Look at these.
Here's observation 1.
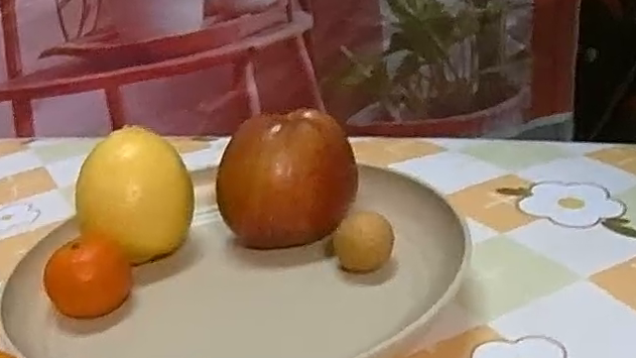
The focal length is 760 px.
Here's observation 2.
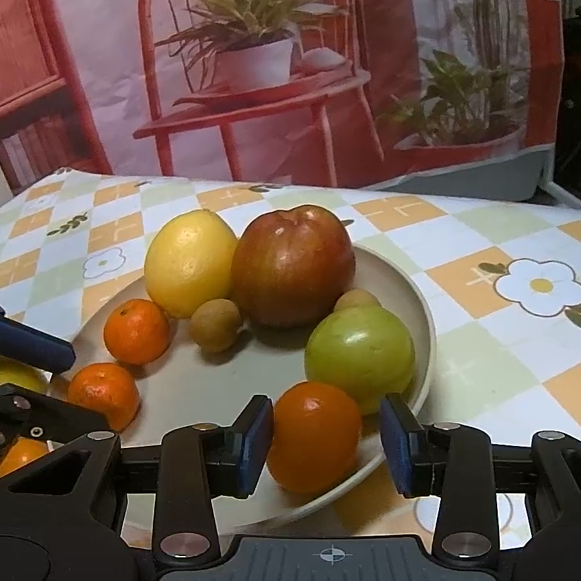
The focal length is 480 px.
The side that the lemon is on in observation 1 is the left.
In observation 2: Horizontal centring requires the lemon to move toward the right.
